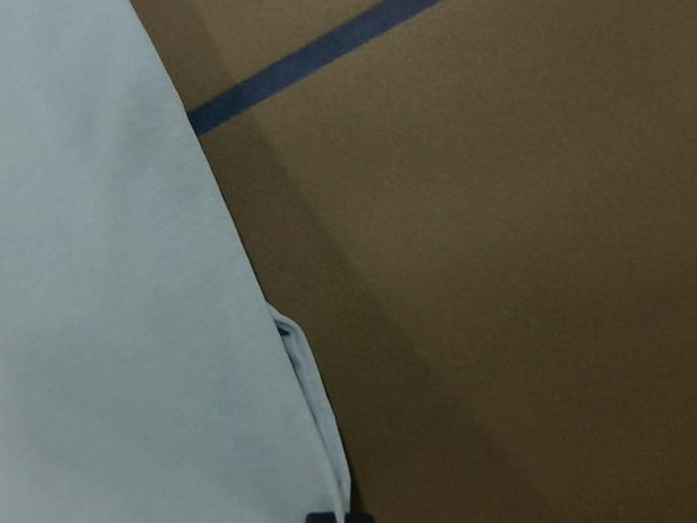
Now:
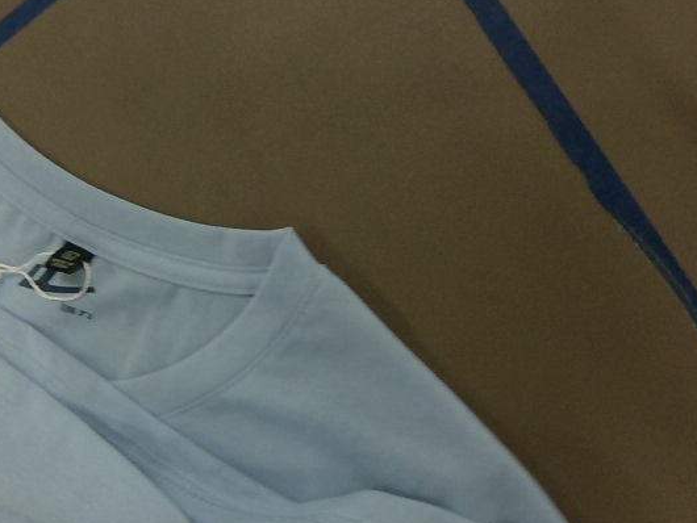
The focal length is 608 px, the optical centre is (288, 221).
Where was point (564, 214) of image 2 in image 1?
out of view
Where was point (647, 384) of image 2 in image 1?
out of view
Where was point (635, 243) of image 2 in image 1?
out of view
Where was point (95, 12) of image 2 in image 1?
[307, 123]
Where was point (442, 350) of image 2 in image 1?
out of view
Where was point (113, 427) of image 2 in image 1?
out of view
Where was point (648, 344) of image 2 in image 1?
out of view
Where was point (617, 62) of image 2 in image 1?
out of view
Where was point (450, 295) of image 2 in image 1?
out of view
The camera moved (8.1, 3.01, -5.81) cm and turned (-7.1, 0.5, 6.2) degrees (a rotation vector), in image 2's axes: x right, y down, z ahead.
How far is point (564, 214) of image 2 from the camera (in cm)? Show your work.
Match in image 1: out of view, so can't triangulate
Depth by eye ~ 20.6 cm
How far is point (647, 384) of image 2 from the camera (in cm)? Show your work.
Match in image 1: out of view, so can't triangulate
Depth by eye ~ 19.9 cm
